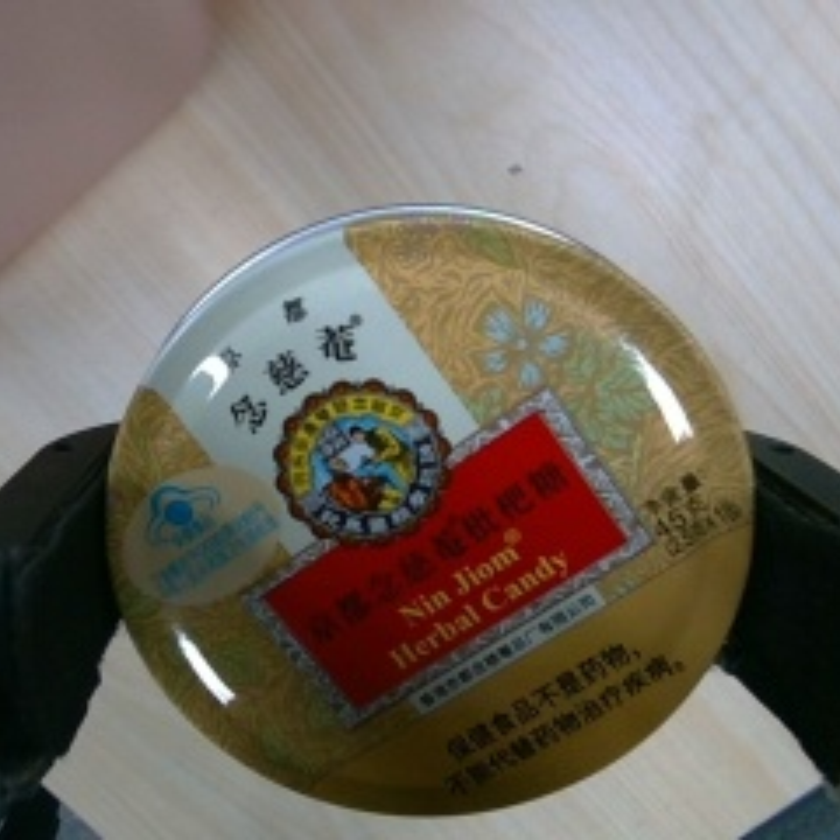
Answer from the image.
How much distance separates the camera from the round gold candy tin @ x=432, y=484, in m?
0.070m
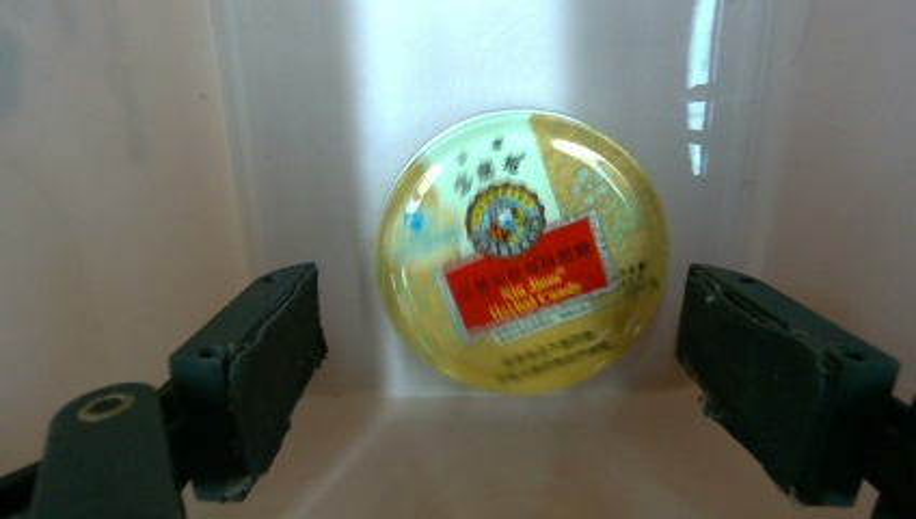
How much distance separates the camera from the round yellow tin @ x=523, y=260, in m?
0.113m
